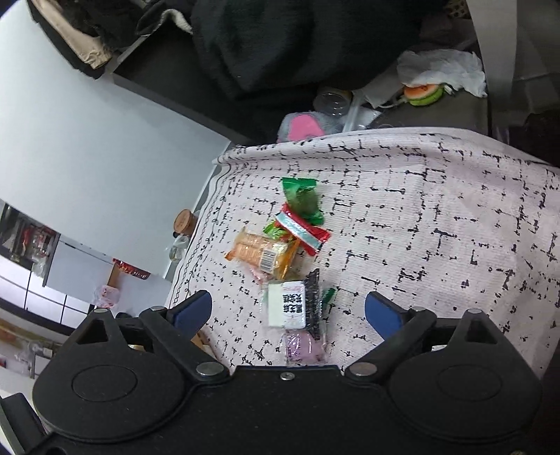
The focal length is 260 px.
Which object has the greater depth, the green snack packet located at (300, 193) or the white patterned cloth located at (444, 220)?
The green snack packet.
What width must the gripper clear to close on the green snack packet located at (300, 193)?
My estimate is 3.8cm.
